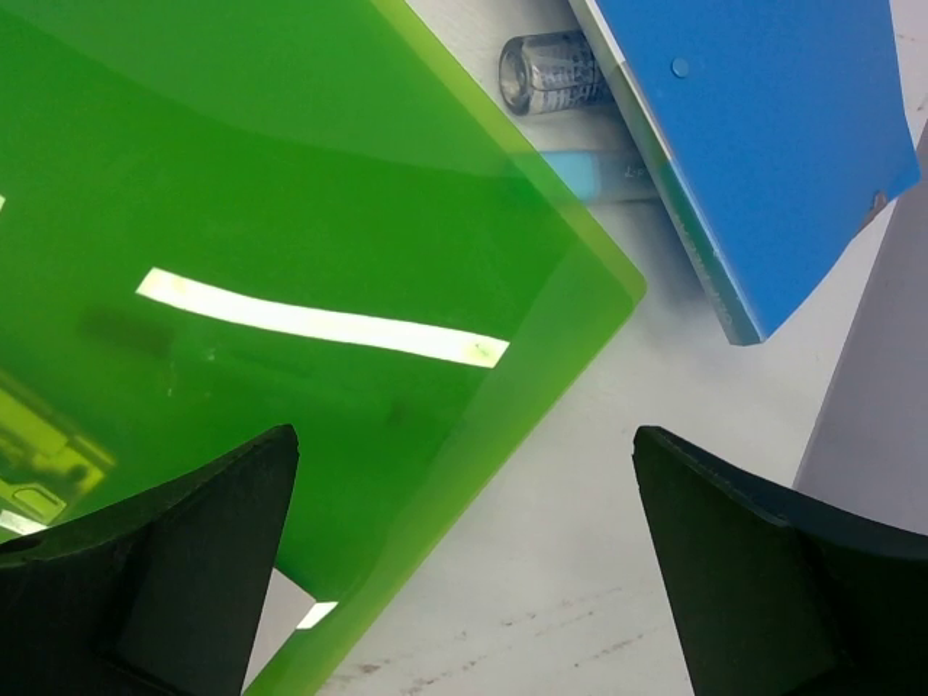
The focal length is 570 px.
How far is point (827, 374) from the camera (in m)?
0.338
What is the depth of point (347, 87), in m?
0.229
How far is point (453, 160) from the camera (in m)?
0.245
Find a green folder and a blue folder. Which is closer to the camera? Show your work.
Green folder: pixel (276, 216), depth ~ 22.1 cm
Blue folder: pixel (761, 105), depth ~ 25.8 cm
Compare the depths: 22.1 < 25.8
Closer: green folder
